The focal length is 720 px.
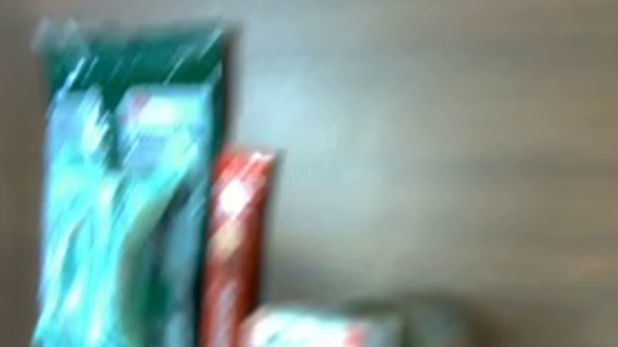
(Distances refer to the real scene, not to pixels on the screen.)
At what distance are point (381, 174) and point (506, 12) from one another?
0.347 ft

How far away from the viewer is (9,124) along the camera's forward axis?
1.782 feet

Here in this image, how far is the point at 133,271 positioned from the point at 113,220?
0.030 meters

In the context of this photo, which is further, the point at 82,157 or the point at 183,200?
the point at 82,157

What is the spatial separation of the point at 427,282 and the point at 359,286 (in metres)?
0.040

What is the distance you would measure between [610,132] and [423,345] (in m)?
0.132

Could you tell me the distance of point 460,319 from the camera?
353 millimetres

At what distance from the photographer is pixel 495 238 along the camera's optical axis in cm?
34.6

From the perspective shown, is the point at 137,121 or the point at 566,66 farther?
the point at 137,121

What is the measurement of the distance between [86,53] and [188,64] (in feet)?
0.260

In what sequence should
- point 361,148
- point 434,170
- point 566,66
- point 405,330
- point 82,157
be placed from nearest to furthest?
point 405,330 < point 566,66 < point 434,170 < point 361,148 < point 82,157

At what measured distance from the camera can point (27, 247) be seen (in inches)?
20.85

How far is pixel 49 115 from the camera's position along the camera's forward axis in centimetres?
50.2

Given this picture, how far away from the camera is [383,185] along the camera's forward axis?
1.252 feet

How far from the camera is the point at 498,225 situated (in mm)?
346

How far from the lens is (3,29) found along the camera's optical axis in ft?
1.804

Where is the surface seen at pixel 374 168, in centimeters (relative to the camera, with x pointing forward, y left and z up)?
(38.5, -3.7, 0.3)

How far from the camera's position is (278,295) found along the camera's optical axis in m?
0.415

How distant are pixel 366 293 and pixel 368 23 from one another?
146mm

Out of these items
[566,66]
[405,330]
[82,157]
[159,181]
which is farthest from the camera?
[82,157]

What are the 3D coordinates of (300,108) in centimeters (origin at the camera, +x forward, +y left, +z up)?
(41.3, 0.3, 3.6)

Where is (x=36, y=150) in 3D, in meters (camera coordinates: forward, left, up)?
(0.528, 0.180, 0.014)
